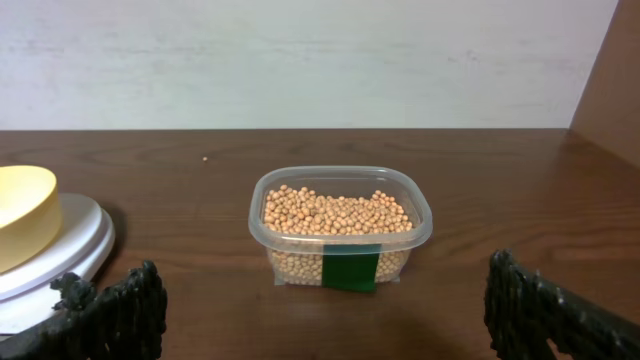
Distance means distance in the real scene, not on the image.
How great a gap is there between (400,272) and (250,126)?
410mm

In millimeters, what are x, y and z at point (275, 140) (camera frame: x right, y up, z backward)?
(-73, 67, -578)

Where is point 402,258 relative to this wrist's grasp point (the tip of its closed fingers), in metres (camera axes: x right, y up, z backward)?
(0.073, -0.034, -0.182)

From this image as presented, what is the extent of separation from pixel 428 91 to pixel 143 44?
502mm

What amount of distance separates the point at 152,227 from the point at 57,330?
1.109ft

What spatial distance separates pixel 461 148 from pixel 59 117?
0.72m

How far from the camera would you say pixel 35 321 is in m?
0.25

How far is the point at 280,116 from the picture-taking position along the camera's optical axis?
24.01 inches

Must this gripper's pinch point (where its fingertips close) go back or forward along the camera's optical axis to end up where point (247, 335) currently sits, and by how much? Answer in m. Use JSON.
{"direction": "forward", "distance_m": 0.167}

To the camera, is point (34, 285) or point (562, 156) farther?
point (562, 156)

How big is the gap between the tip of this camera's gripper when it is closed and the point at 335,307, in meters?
0.21

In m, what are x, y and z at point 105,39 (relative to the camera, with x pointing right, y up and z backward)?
(-0.344, 0.226, -0.523)

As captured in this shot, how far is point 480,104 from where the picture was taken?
0.62 metres

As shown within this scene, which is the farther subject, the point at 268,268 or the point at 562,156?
the point at 562,156

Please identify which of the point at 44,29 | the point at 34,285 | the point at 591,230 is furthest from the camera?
the point at 44,29

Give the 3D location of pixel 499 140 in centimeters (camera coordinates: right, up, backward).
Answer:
(33.7, 7.0, -59.5)

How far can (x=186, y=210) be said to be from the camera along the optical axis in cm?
40.1

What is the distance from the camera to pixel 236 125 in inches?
24.17

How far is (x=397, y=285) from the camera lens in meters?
0.31

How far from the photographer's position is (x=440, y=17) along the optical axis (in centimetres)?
53.8

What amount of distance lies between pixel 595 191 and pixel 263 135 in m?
0.52

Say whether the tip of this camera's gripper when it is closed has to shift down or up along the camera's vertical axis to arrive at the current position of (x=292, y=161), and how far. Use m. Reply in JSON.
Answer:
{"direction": "up", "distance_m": 0.061}

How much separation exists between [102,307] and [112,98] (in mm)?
614

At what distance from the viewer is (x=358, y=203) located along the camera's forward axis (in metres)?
0.33

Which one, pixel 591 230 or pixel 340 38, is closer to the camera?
pixel 591 230

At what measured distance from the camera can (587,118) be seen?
613mm

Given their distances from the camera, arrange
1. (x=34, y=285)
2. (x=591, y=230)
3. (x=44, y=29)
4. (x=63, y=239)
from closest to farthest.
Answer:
(x=34, y=285), (x=63, y=239), (x=591, y=230), (x=44, y=29)
